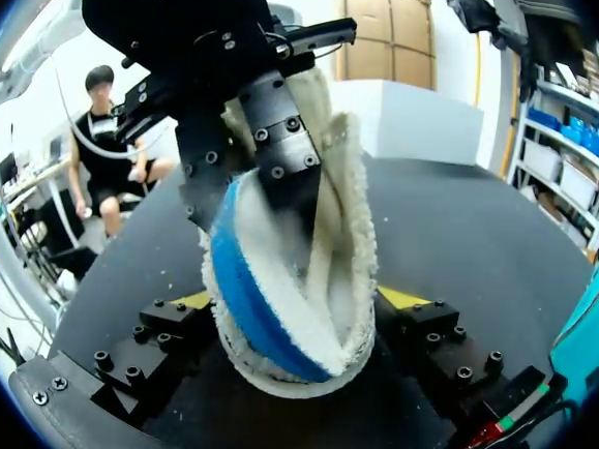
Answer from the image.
Prompt: From where this photo was taken, how far away is the shoe seen at (332, 229)?
Response: 89 millimetres

Prompt: From where this photo was taken, how far away is the point at (271, 73)?
Response: 75 millimetres

Prompt: From where this photo was taken, how far away is the point at (465, 87)?
Response: 1024 millimetres

Prompt: From where this photo was taken, how far away is the point at (305, 33)?
Response: 72 millimetres

Prompt: From where this photo was taken, how far away is the point at (420, 176)?
Response: 302 millimetres

